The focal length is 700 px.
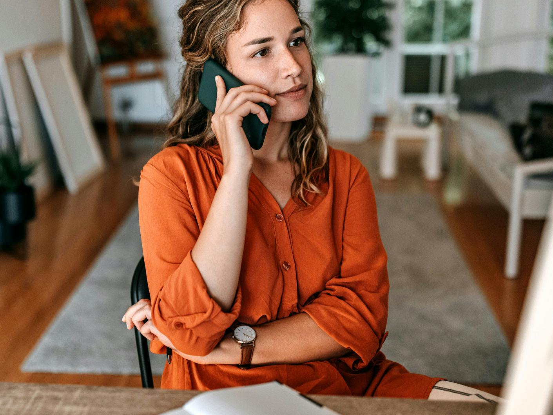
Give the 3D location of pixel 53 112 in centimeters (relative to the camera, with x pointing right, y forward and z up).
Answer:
(-145, 453, 61)

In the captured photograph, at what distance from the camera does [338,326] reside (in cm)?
127

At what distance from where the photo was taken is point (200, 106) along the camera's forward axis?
1.47 meters

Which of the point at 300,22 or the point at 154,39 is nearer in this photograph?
the point at 300,22

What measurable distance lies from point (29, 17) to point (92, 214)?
1.44m

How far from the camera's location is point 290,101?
1339 mm

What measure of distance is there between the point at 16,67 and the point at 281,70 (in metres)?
3.43

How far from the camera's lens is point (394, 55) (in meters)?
6.79

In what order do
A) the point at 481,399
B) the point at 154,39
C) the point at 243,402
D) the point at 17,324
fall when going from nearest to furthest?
the point at 243,402
the point at 481,399
the point at 17,324
the point at 154,39

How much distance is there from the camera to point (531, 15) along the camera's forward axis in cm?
666

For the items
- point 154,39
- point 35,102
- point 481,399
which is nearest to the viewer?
point 481,399

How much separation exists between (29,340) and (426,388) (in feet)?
5.81

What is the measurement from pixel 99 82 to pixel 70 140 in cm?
211

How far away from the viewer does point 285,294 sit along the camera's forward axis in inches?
52.1

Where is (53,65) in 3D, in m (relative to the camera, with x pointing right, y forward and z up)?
(-1.51, 4.76, 0.96)

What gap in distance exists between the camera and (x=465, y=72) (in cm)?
616

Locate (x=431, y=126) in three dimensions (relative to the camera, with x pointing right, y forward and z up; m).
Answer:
(1.09, 4.94, 0.57)

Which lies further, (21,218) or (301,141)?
(21,218)

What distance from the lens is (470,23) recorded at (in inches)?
265

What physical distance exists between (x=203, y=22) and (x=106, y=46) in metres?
4.45

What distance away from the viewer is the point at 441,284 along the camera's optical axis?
3.17m

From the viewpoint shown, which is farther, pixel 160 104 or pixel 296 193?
pixel 160 104

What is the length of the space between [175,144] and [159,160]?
0.43ft
